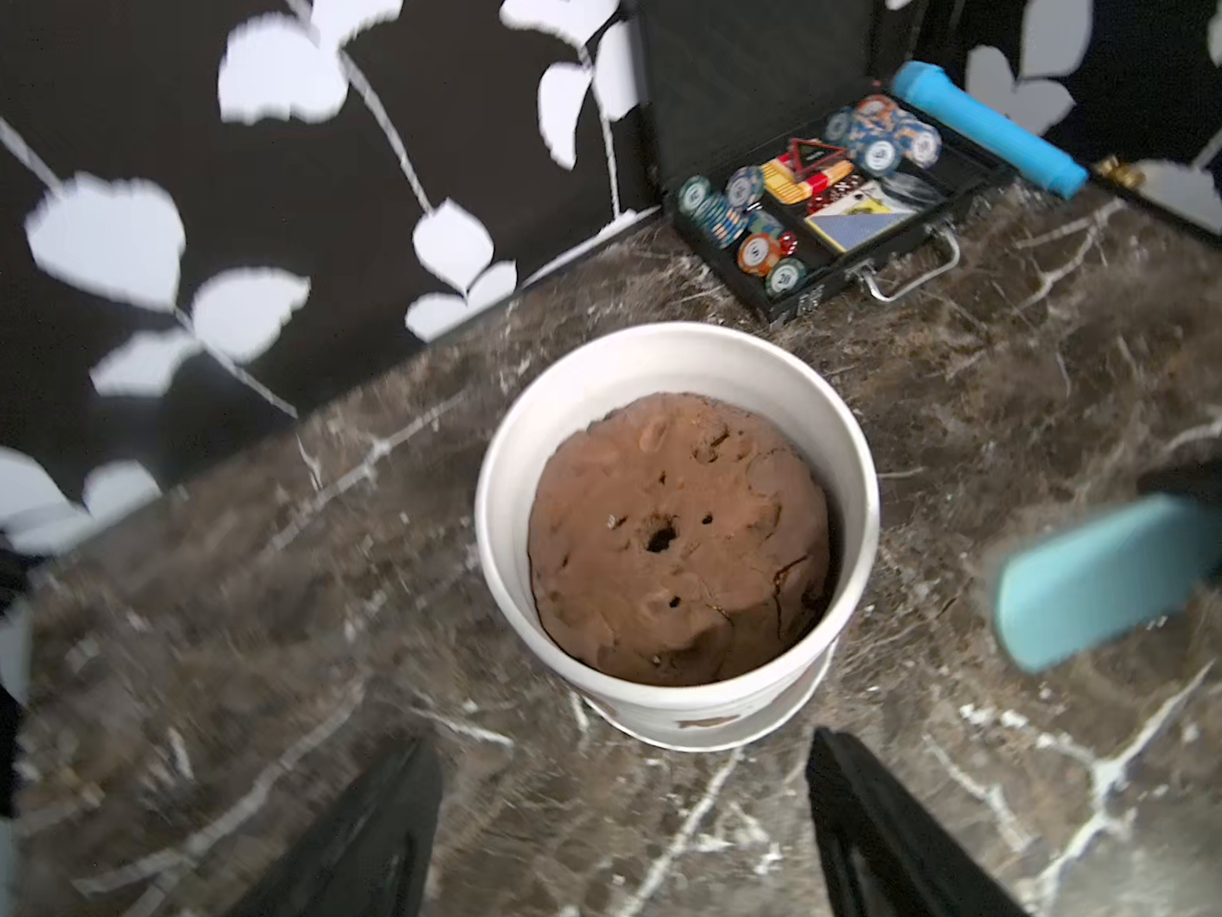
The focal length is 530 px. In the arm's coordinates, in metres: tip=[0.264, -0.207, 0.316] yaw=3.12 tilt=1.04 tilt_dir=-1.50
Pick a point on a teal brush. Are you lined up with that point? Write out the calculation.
Teal brush: at (1104, 586)
Going straight down, the gripper lands at: (693, 799)
Offset right in the image ≈ 0.137 m
Offset up in the image ≈ 0.046 m
Image right, in the arm's axes = (cos(yaw), sin(yaw)) = (cos(3.12), sin(3.12)) = (-1.000, 0.022)
Image up, in the arm's axes = (-sin(yaw), cos(yaw)) = (-0.022, -1.000)
Move = offset right × image right + offset up × image up = 0.137 × (-1.000, 0.022) + 0.046 × (-0.022, -1.000) = (-0.138, -0.043) m
Goal = tip + move = (0.264, -0.207) + (-0.138, -0.043) = (0.126, -0.250) m
Length of the move = √((-0.138)² + (-0.043)²) = 0.145 m
Lined up (within 0.02 m)? 0.145 ≥ 0.02, so no
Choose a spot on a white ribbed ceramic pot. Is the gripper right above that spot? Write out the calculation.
White ribbed ceramic pot: at (683, 360)
Going straight down, the gripper lands at: (693, 799)
Offset right in the image ≈ 0.016 m
Offset up in the image ≈ 0.222 m
Image right, in the arm's axes = (cos(yaw), sin(yaw)) = (cos(3.12), sin(3.12)) = (-1.000, 0.022)
Image up, in the arm's axes = (-sin(yaw), cos(yaw)) = (-0.022, -1.000)
Move = offset right × image right + offset up × image up = 0.016 × (-1.000, 0.022) + 0.222 × (-0.022, -1.000) = (-0.021, -0.222) m
Goal = tip + move = (0.264, -0.207) + (-0.021, -0.222) = (0.243, -0.429) m
Length of the move = √((-0.021)² + (-0.222)²) = 0.223 m
Lined up (within 0.02 m)? 0.223 ≥ 0.02, so no
